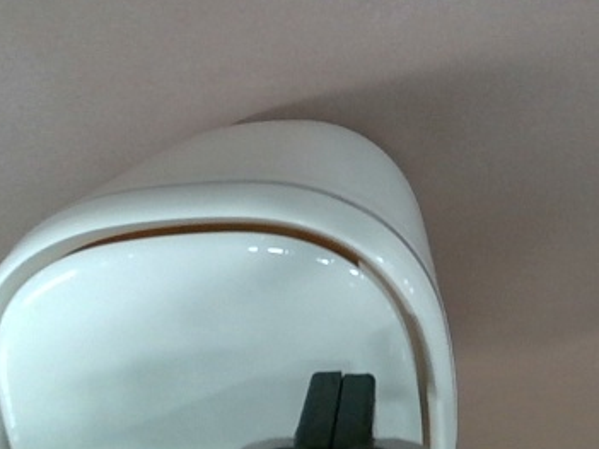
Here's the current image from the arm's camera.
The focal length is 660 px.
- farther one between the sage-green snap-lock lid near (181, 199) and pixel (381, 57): not in the image
- pixel (574, 405) depth (from camera): 313 mm
